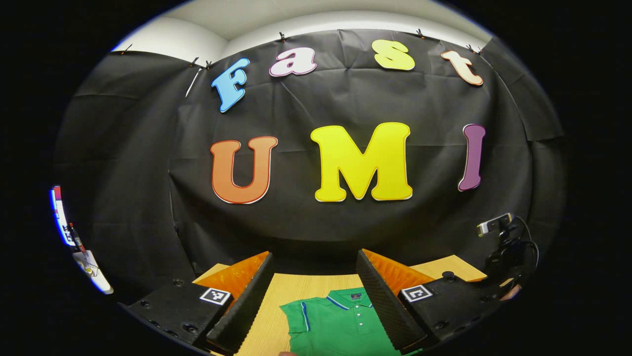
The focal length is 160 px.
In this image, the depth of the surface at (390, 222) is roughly 0.47 m.
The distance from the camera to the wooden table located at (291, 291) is 0.38 m.
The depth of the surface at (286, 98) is 0.53 m.
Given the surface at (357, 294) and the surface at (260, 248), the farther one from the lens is the surface at (260, 248).
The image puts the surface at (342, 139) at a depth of 0.49 m.
